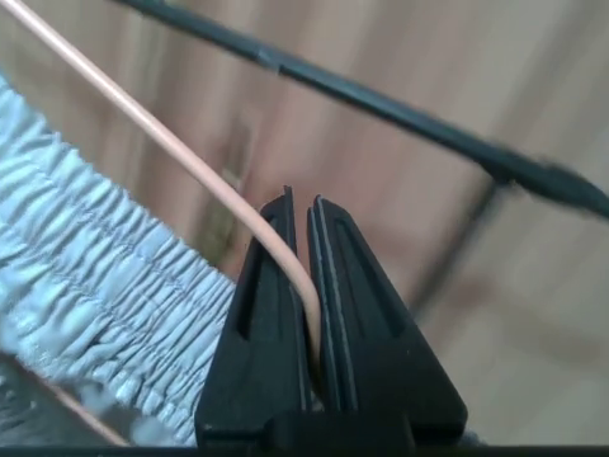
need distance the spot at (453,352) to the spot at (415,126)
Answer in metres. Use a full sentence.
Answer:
From the spot at (453,352) to the spot at (415,126) it is 0.643 m.
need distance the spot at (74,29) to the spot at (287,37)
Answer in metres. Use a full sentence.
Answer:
From the spot at (74,29) to the spot at (287,37) it is 0.400 m.
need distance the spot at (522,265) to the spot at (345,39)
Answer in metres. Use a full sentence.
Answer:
From the spot at (522,265) to the spot at (345,39) it is 0.478 m.
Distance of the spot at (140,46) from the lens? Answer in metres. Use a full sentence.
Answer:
The image puts the spot at (140,46) at a depth of 0.699 m.
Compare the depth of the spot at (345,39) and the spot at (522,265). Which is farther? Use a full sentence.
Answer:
Comparing the spot at (522,265) and the spot at (345,39), the more distant object is the spot at (522,265).
